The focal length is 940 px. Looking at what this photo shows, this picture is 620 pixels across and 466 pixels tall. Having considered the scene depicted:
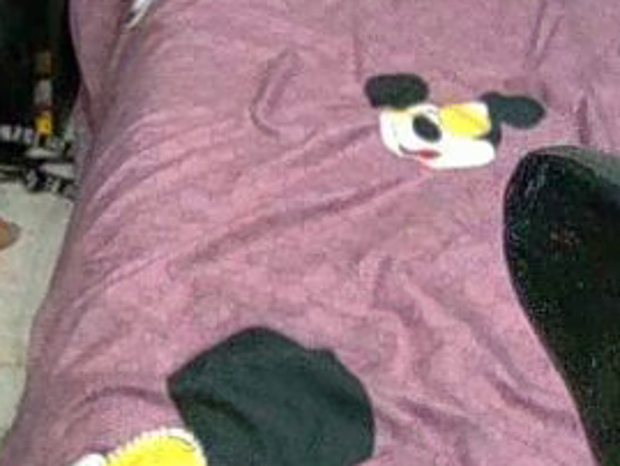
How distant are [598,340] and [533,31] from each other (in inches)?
31.62

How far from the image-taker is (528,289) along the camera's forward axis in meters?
0.104

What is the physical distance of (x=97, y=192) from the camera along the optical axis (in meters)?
0.665

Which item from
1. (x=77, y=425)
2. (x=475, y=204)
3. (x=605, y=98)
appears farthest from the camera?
(x=605, y=98)

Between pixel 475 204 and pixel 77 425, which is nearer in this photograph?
pixel 77 425

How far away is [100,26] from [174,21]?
376 mm

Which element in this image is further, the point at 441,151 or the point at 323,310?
the point at 441,151

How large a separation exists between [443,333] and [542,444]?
80mm

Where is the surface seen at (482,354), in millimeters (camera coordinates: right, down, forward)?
(95, 67, 568)

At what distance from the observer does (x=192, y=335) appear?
554 millimetres

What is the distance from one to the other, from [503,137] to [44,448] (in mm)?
405

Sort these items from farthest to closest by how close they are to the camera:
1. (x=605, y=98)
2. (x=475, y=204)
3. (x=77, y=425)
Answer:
1. (x=605, y=98)
2. (x=475, y=204)
3. (x=77, y=425)

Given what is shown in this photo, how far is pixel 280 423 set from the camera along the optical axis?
1.685ft

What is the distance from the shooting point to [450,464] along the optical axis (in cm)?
51.0

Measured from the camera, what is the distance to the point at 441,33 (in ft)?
2.742

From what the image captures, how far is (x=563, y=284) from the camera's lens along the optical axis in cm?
9.7

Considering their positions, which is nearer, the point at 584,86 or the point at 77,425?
the point at 77,425

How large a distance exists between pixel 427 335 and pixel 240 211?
0.146 m

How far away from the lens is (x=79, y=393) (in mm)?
539

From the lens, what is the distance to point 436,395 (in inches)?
21.54

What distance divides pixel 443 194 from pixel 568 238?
0.582 meters

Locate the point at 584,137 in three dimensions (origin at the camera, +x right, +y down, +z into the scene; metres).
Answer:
(0.201, -0.074, 0.737)

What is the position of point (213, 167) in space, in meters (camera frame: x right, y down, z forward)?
(-0.070, -0.047, 0.663)
